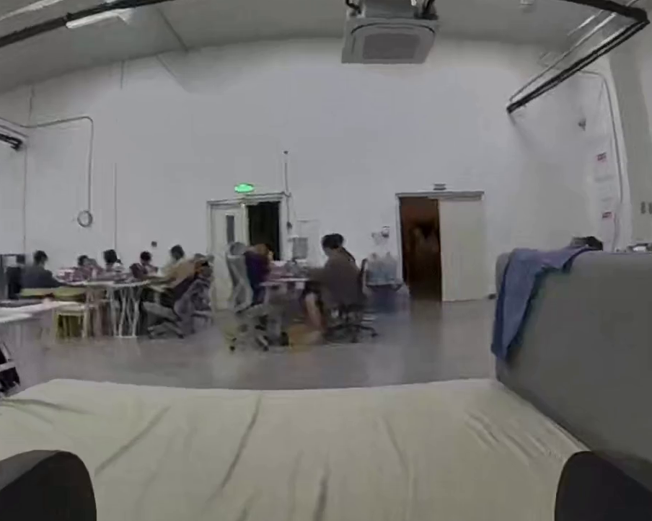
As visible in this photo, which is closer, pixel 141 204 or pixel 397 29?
pixel 397 29

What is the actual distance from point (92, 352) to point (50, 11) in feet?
17.82

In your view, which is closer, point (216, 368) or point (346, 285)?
point (216, 368)

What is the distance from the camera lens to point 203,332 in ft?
17.64

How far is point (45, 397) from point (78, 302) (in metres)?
4.48

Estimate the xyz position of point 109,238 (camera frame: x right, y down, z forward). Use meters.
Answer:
(-4.317, -0.436, 7.437)

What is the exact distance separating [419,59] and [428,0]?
941mm

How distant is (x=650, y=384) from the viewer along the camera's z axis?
25.04 inches

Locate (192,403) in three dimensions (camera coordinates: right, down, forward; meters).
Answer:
(-0.491, 0.529, 1.408)

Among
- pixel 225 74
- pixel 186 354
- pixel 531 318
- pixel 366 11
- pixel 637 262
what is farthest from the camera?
pixel 225 74

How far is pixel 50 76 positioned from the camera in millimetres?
7307

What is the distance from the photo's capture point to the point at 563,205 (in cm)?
739.2

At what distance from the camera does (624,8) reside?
3333mm

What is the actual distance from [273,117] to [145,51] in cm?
316.9

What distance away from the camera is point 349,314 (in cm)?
491.6

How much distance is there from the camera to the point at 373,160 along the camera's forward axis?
24.349 feet

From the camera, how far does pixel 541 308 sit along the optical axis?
1.12 meters

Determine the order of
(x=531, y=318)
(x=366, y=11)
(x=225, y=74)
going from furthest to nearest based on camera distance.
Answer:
(x=225, y=74) → (x=366, y=11) → (x=531, y=318)

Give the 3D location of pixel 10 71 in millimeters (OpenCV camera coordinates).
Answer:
(-6893, -4101, 6571)

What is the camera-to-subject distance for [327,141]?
7.42 metres

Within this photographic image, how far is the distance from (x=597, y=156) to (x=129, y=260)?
31.303ft

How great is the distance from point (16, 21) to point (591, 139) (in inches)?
430.86

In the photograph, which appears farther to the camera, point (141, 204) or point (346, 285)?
point (141, 204)
